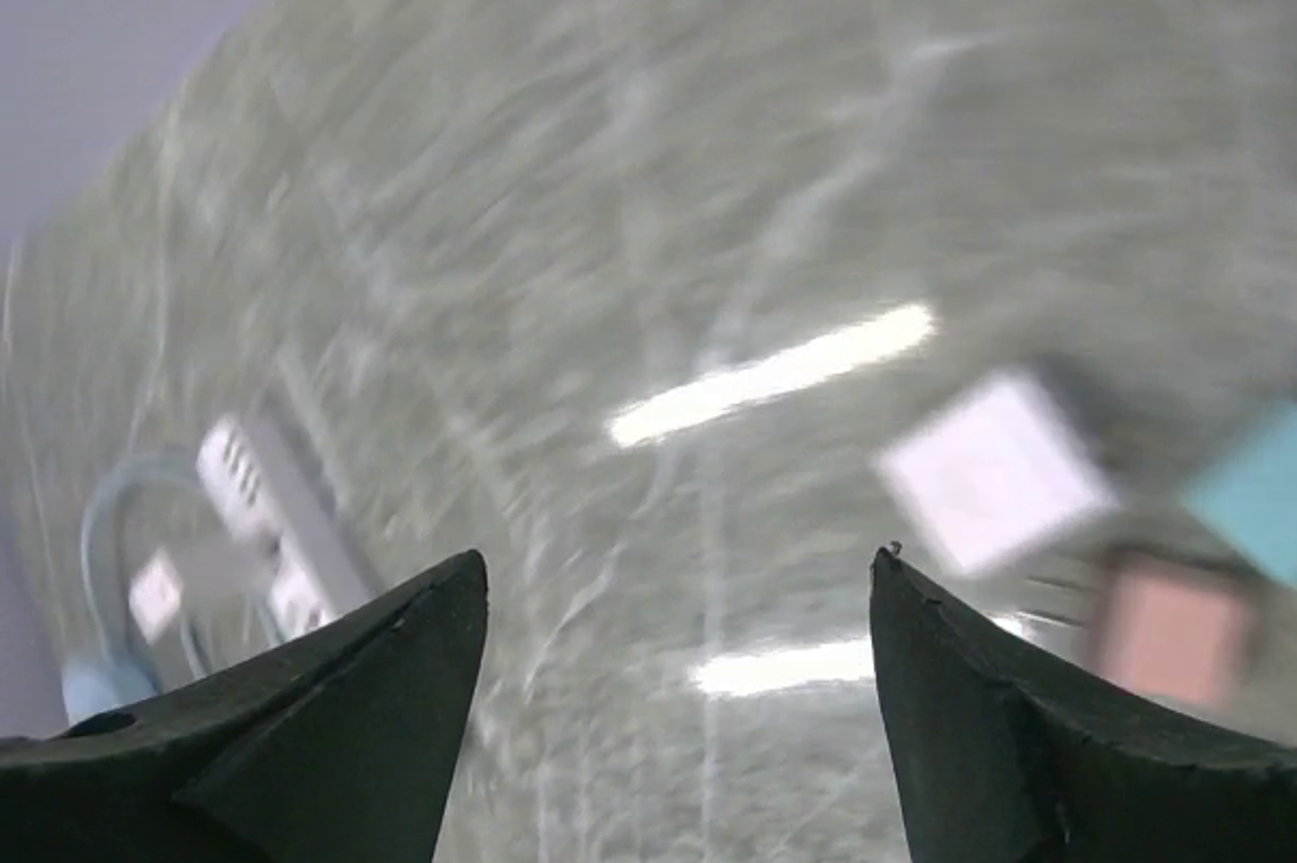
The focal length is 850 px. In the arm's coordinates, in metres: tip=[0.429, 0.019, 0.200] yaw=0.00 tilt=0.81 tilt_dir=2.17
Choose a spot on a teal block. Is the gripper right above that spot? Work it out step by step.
Teal block: pixel (1291, 494)
Going straight down, the gripper lands at: (940, 428)
Offset right in the picture ≈ 0.100 m
Offset up in the picture ≈ -0.011 m
Picture right, in the arm's axes = (cos(yaw), sin(yaw)) = (cos(0.00), sin(0.00)) = (1.000, 0.000)
Picture up, in the arm's axes = (-sin(yaw), cos(yaw)) = (0.000, 1.000)
Move = offset right × picture right + offset up × picture up = 0.100 × (1.000, 0.000) + (-0.011) × (0.000, 1.000) = (0.100, -0.011) m
Goal = tip + move = (0.429, 0.019) + (0.100, -0.011) = (0.529, 0.008) m
Distance to move = √(0.100² + (-0.011)²) = 0.101 m
Lined up (within 0.02 m)? 0.101 ≥ 0.02, so no
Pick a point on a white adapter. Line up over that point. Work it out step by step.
White adapter: pixel (254, 481)
Going straight down, the gripper lands at: (940, 428)
Offset right in the picture ≈ -0.396 m
Offset up in the picture ≈ -0.067 m
Picture right, in the arm's axes = (cos(yaw), sin(yaw)) = (cos(0.00), sin(0.00)) = (1.000, 0.000)
Picture up, in the arm's axes = (-sin(yaw), cos(yaw)) = (0.000, 1.000)
Move = offset right × picture right + offset up × picture up = -0.396 × (1.000, 0.000) + (-0.067) × (0.000, 1.000) = (-0.396, -0.067) m
Goal = tip + move = (0.429, 0.019) + (-0.396, -0.067) = (0.033, -0.048) m
Distance to move = √((-0.396)² + (-0.067)²) = 0.402 m
Lined up before moving (within 0.02 m)? 0.402 ≥ 0.02, so no
